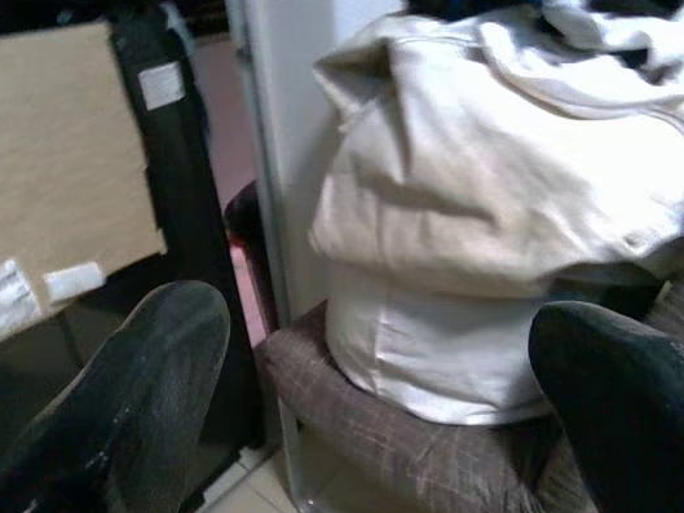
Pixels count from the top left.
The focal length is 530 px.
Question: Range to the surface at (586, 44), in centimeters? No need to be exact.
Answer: 39 centimeters

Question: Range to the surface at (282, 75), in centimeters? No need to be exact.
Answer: 74 centimeters

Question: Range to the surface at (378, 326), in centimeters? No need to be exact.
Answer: 53 centimeters

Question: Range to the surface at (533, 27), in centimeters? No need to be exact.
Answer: 41 centimeters

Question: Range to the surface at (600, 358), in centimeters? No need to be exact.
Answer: 8 centimeters

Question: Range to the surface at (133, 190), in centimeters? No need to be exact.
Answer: 64 centimeters

